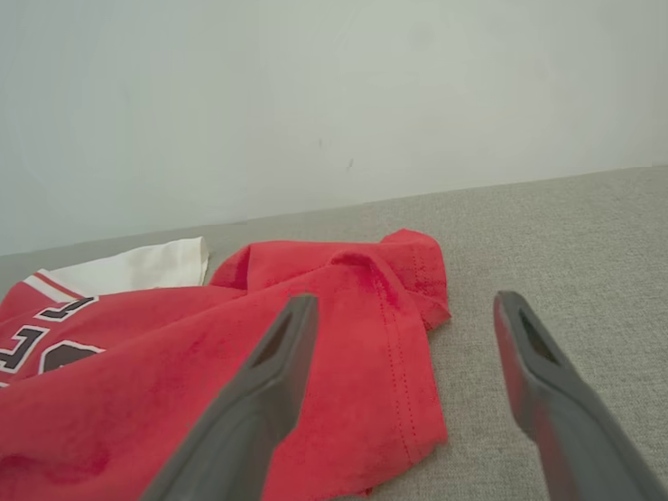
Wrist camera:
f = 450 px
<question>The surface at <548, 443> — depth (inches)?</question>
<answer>Roughly 2.7 in</answer>
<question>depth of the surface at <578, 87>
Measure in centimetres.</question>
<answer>Roughly 51.4 cm</answer>
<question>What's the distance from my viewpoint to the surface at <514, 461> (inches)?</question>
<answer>Roughly 6.4 in</answer>
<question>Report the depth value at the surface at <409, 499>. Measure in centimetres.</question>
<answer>Roughly 16.6 cm</answer>
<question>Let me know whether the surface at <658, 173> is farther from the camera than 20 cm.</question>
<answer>Yes</answer>
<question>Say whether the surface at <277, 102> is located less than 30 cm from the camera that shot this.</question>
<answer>No</answer>
